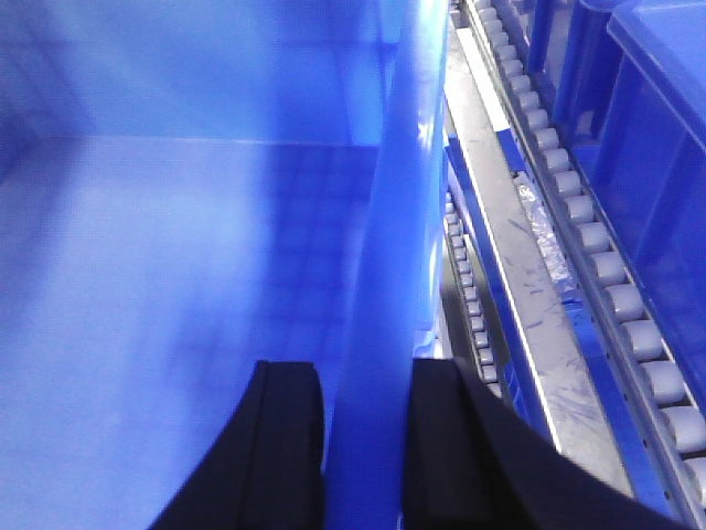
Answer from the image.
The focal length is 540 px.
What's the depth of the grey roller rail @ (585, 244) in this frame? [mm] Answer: Roughly 488 mm
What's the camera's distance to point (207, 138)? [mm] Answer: Roughly 380 mm
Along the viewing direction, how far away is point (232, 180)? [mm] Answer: Roughly 359 mm
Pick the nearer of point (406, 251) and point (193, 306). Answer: Point (406, 251)
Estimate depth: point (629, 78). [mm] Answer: Roughly 413 mm
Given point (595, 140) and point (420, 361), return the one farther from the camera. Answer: Point (595, 140)
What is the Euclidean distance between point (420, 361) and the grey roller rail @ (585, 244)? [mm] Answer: Roughly 426 mm
